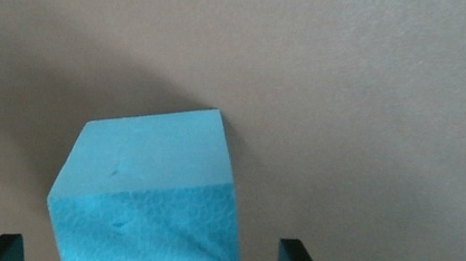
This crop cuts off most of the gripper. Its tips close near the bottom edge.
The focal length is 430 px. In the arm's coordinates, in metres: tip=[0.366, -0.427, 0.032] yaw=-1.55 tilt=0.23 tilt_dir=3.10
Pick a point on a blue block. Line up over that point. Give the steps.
Blue block: at (151, 235)
Going straight down, the gripper lands at: (151, 259)
Error right in the image ≈ 0.002 m
Error up in the image ≈ 0.026 m
Image right, in the arm's axes = (cos(yaw), sin(yaw)) = (cos(-1.55), sin(-1.55)) = (0.021, -1.000)
Image up, in the arm's axes = (-sin(yaw), cos(yaw)) = (1.000, 0.021)
Move = error right × image right + error up × image up = 0.002 × (0.021, -1.000) + 0.026 × (1.000, 0.021) = (0.026, -0.001) m
Target = tip + move = (0.366, -0.427) + (0.026, -0.001) = (0.392, -0.428) m
Distance to move = √(0.026² + (-0.001)²) = 0.026 m
Lined up before moving (within 0.02 m)? 0.026 ≥ 0.02, so no
